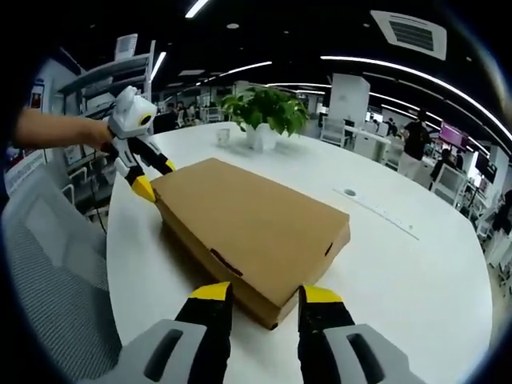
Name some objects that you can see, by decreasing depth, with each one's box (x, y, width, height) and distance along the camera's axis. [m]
1. white square pillar: [307, 94, 11, 20], 5.030 m
2. white square pillar: [329, 74, 41, 53], 3.949 m
3. gray mesh chair: [320, 117, 29, 31], 2.848 m
4. clear glass cup: [216, 128, 14, 19], 0.753 m
5. green potted plant: [222, 87, 87, 63], 0.594 m

